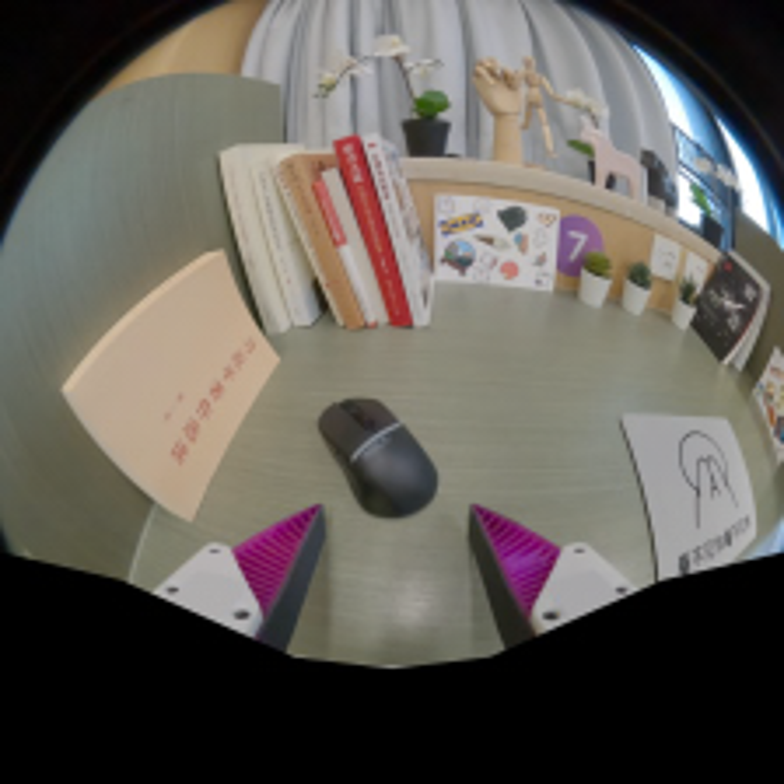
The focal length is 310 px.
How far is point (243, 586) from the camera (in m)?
0.074
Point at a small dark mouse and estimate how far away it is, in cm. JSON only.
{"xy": [386, 470], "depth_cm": 19.2}
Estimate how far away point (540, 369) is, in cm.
30.5
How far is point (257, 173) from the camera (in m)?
0.249
